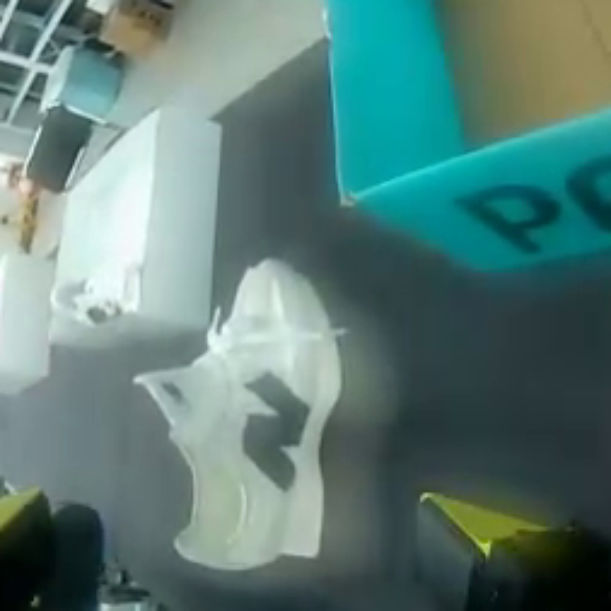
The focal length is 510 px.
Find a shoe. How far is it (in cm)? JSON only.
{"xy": [252, 411], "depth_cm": 41.8}
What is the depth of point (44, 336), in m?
1.22
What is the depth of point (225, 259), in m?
0.62
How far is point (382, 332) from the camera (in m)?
0.42
